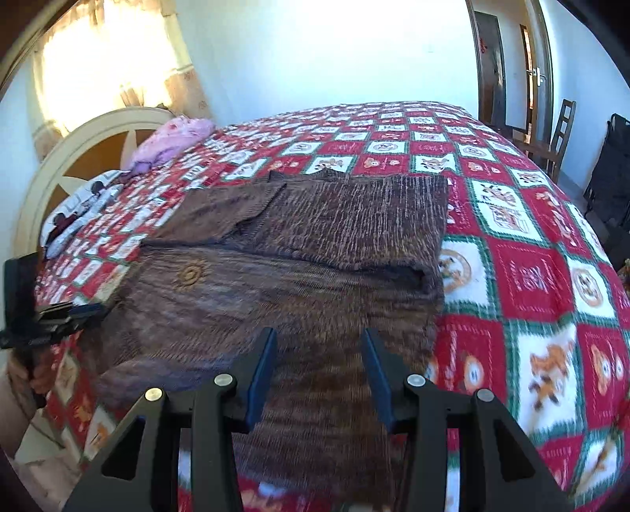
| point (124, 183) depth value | 88cm |
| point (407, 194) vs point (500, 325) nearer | point (500, 325) |
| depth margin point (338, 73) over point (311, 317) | 129cm |
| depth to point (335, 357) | 15cm |
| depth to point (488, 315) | 15cm |
